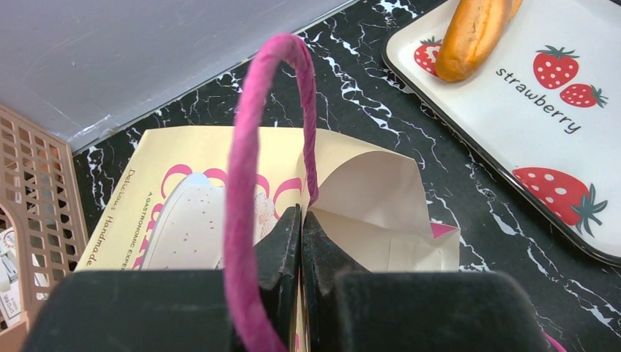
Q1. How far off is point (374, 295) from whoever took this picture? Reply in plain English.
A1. The z-distance from the camera to point (374, 295) is 33 mm.

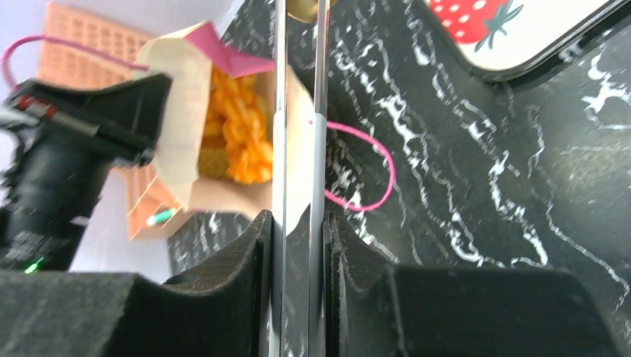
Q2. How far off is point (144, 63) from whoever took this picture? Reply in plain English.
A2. The z-distance from the camera to point (144, 63) is 318 mm.

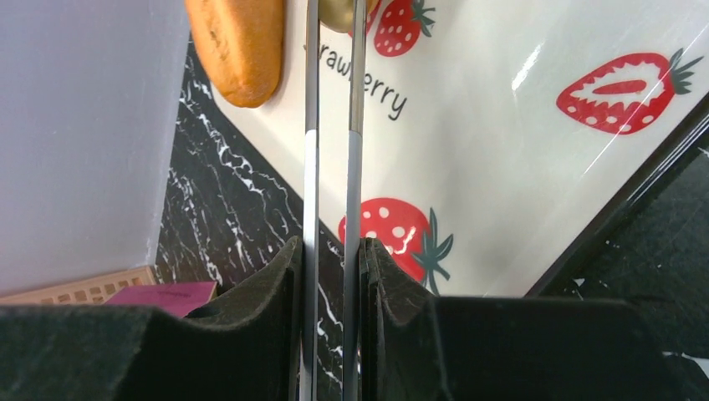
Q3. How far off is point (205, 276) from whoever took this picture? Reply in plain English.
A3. The z-distance from the camera to point (205, 276) is 482 mm.

